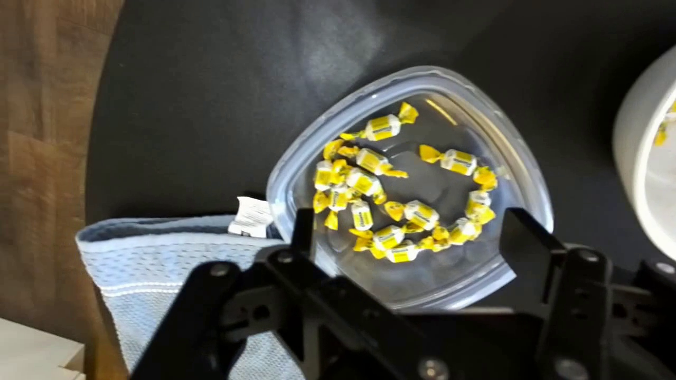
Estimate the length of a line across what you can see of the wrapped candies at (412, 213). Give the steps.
True size ≈ 4.1 cm
Edges: (390, 201), (435, 226)
Size in pixels = √((435 - 390)² + (226 - 201)²) = 51 px
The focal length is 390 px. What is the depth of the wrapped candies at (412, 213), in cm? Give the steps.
Distance from the camera = focal length × true size / size in pixels = 390 × 4.1 / 51 = 31.4 cm
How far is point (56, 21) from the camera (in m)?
1.044
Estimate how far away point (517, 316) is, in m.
0.096
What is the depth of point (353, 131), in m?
0.297
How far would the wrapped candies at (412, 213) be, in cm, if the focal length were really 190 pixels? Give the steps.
Distance from the camera = focal length × true size / size in pixels = 190 × 4.1 / 51 = 15.3 cm
